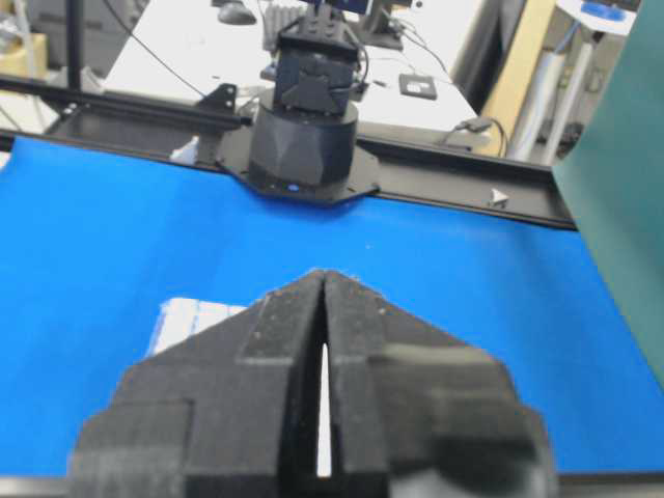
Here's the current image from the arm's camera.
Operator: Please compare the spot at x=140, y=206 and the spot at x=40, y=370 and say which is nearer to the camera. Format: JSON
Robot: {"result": "spot at x=40, y=370"}
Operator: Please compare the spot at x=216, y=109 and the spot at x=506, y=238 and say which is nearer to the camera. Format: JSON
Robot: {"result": "spot at x=506, y=238"}
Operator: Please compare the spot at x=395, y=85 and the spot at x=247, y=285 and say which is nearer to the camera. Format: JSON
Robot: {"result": "spot at x=247, y=285"}
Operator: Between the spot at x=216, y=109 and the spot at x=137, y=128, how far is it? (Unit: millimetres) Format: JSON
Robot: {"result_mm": 117}
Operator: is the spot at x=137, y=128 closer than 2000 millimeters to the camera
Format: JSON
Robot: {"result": true}
